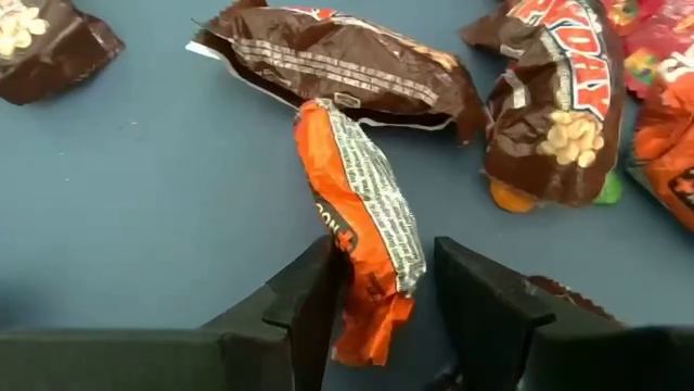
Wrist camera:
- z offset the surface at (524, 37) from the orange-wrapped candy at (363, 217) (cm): 2.2
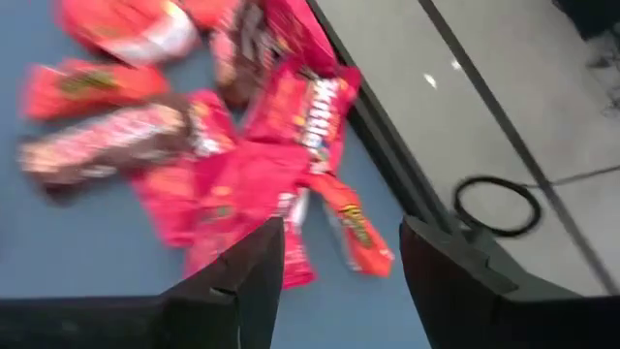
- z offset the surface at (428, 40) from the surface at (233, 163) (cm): 120.8
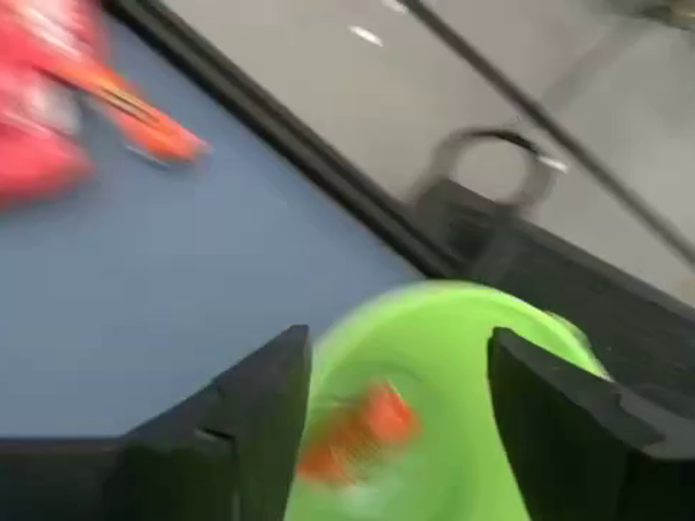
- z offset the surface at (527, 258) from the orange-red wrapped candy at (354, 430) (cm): 46.3
